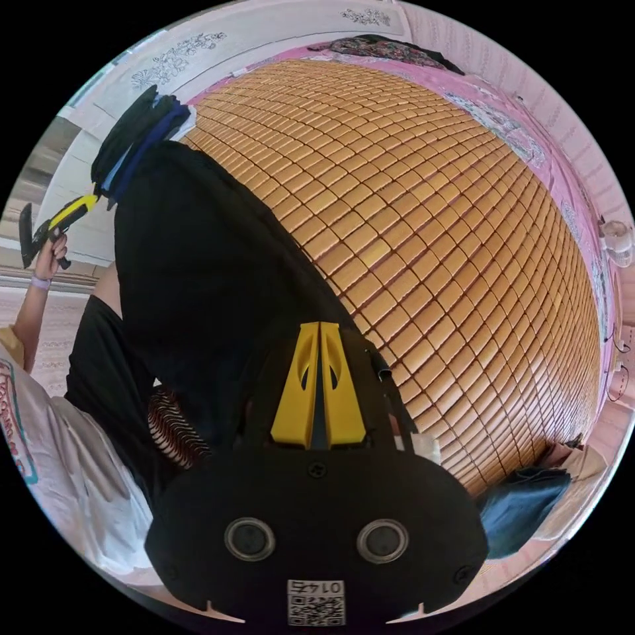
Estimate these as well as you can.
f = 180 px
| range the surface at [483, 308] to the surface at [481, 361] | 0.068 m |
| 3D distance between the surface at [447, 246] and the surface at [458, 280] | 0.045 m |
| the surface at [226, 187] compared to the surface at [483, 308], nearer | the surface at [483, 308] |
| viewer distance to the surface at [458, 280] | 0.188 m |
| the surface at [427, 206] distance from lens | 0.191 m |
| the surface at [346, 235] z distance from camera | 0.201 m |
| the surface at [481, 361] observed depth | 0.179 m |
